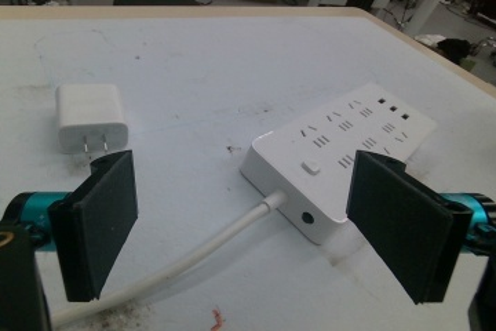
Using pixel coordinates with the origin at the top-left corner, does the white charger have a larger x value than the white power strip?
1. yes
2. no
2
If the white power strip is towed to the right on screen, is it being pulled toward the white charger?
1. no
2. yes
1
